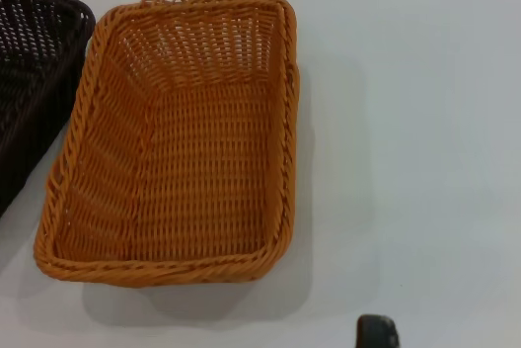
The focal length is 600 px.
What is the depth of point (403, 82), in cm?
63.0
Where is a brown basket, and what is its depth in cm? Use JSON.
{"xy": [177, 148], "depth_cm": 60.2}
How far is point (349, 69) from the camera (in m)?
0.646
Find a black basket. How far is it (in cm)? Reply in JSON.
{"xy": [34, 59], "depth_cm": 68.0}
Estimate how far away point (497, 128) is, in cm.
58.6
